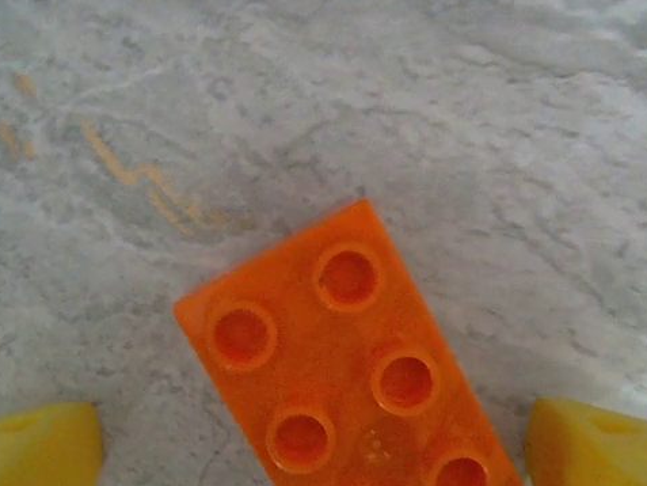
What is the depth value of the marble table @ (x=270, y=65) in meters? Roughly is fine. Number only.

0.09

the depth at the red-orange studded plastic brick @ (x=358, y=384) in meters? Roughly is fine. Number only.

0.08

Is the surface at (x=598, y=42) out past 0.2 m from the camera? Write 1 for yes and 0 for no.

0

Find the distance between the surface at (x=174, y=433) and the camera. Measure in meters. Roughly is fine. Number only.

0.09

What's the distance between the marble table @ (x=270, y=65) and the red-orange studded plastic brick @ (x=358, y=384) in meters? Roughly is fine. Number only.

0.05

From the camera, how far is the surface at (x=172, y=335) in meters? Roughly is fine. Number only.

0.09

